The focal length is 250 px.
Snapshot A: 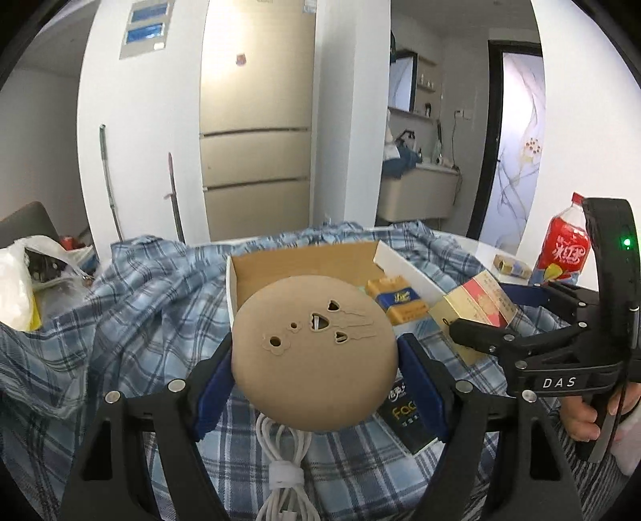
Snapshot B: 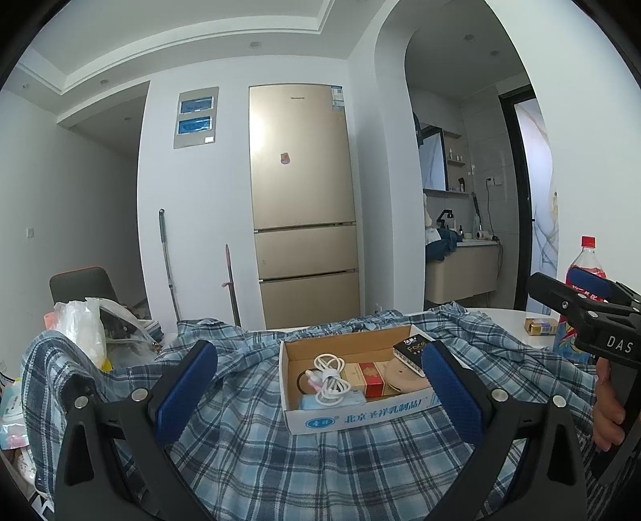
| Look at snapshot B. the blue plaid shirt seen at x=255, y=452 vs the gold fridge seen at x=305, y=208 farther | gold fridge |
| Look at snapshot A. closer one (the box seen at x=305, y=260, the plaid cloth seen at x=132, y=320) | plaid cloth |
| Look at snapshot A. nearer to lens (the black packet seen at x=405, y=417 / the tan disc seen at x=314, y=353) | tan disc |
